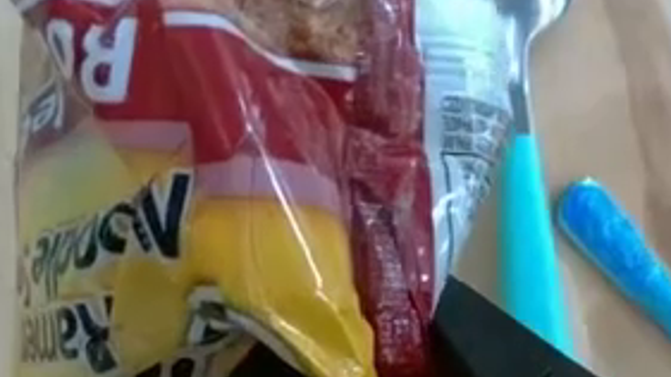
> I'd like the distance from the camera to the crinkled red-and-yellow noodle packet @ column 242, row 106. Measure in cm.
8.0
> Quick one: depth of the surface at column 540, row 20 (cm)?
23.5
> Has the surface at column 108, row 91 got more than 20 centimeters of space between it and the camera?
nope
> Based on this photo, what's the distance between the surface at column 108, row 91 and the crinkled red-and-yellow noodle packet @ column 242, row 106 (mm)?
18
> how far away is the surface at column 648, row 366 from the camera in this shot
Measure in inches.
8.3
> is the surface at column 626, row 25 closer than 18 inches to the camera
yep
